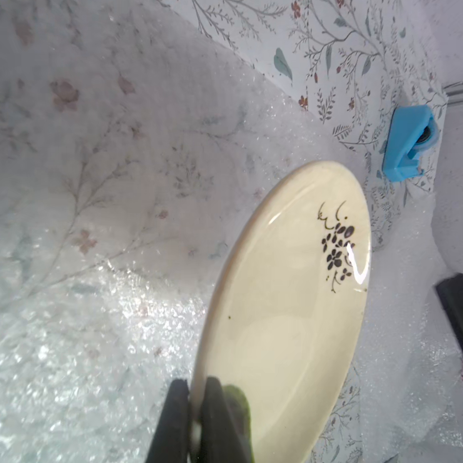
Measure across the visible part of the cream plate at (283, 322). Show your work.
Actual span ≈ 12.0 cm
Edge pixels: (251, 424), (335, 162)
Span in the image = √((335 - 251)² + (424 - 162)²) = 275 px
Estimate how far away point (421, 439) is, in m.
0.605
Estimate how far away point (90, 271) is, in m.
0.170
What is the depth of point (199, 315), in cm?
22.0
